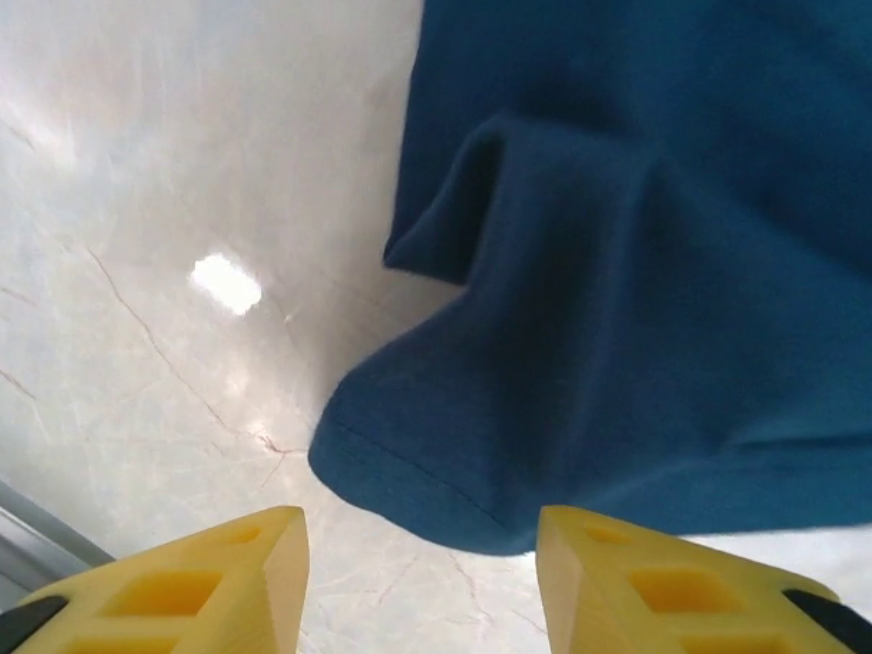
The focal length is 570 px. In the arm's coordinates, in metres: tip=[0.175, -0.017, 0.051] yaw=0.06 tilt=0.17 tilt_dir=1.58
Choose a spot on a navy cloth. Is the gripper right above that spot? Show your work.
Navy cloth: at (644, 157)
Where the gripper would land: (420, 446)
Error right in the picture ≈ 0.042 m
Error up in the picture ≈ 0.060 m
Picture right, in the arm's axes = (cos(yaw), sin(yaw)) = (cos(0.06), sin(0.06)) = (0.998, 0.060)
Picture up, in the arm's axes = (-sin(yaw), cos(yaw)) = (-0.060, 0.998)
Move = error right × picture right + error up × picture up = 0.042 × (0.998, 0.060) + 0.060 × (-0.060, 0.998) = (0.038, 0.062) m
Target = tip + move = (0.175, -0.017) + (0.038, 0.062) = (0.213, 0.045) m
Length of the move = √(0.038² + 0.062²) = 0.073 m
Lined up (within 0.02 m)? 0.073 ≥ 0.02, so no
